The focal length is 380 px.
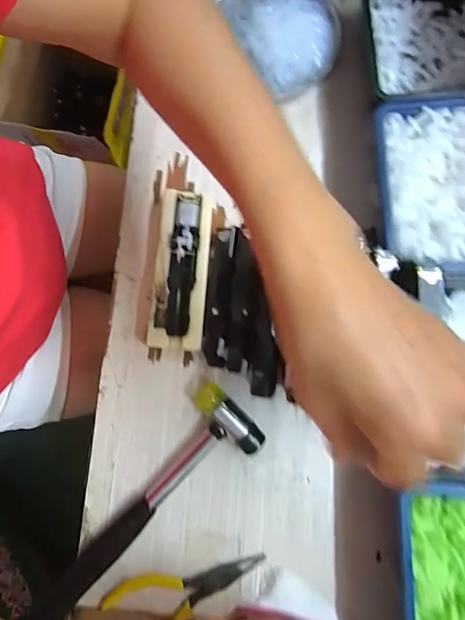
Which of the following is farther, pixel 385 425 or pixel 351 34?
pixel 351 34

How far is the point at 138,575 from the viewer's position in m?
0.318

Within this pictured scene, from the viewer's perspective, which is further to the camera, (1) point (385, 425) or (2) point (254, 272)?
(2) point (254, 272)

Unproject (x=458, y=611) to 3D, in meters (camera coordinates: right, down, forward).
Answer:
(0.143, 0.195, 0.304)

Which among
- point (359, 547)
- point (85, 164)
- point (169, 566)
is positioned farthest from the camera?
point (85, 164)

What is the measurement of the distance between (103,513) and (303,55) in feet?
1.486

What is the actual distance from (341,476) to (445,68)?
387 mm

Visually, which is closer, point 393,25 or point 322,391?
point 322,391

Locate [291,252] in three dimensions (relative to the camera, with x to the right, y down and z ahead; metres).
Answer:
(0.022, -0.026, 0.165)

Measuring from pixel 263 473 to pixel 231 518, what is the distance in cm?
4.3

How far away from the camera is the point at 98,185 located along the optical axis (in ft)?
1.617

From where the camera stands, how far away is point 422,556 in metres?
0.306

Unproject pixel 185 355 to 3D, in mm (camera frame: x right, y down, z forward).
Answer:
(-46, 37, 339)

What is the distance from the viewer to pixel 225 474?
33.3cm

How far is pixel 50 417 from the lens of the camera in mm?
459

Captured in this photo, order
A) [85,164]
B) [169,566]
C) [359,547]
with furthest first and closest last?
1. [85,164]
2. [359,547]
3. [169,566]

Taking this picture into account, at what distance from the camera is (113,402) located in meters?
0.329

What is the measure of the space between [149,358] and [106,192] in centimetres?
28.0

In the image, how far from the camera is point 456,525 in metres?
0.311

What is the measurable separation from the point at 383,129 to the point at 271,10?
6.82 inches

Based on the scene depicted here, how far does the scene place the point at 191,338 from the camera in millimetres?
321

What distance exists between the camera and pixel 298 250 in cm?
16.4

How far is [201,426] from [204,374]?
4.3 cm
